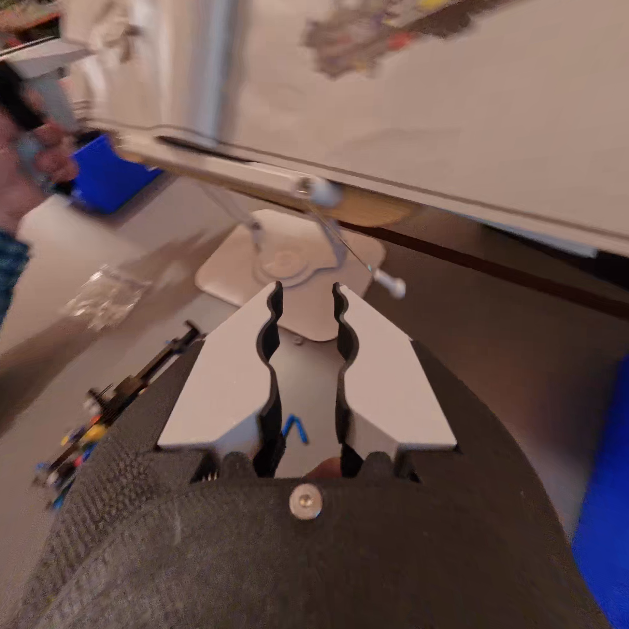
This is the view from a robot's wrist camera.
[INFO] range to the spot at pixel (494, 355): 0.28 m
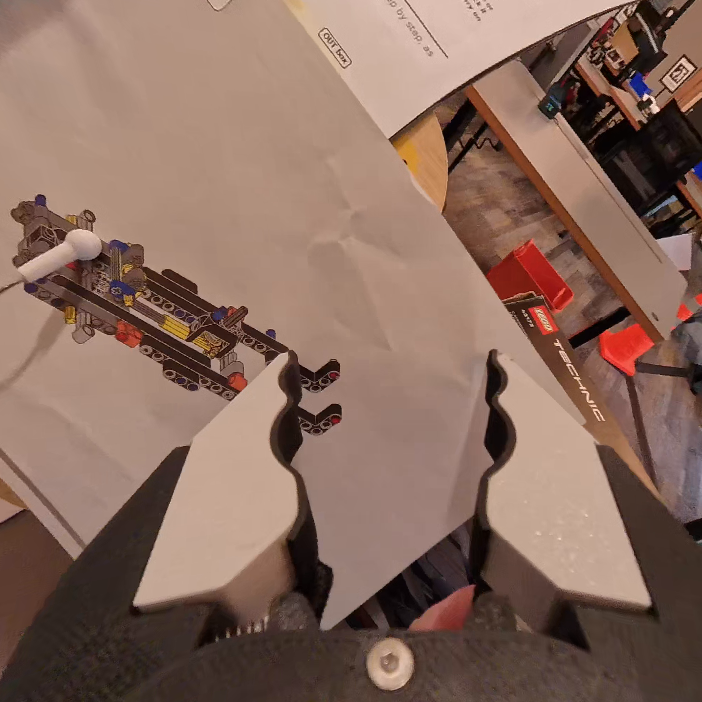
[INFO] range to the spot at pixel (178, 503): 0.08 m
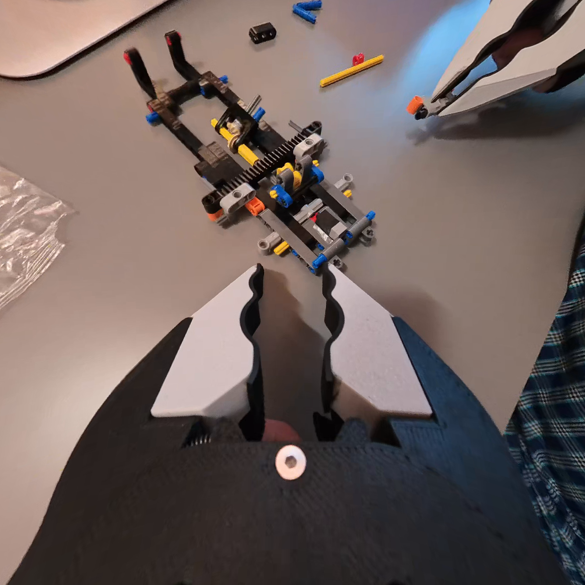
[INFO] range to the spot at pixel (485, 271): 0.18 m
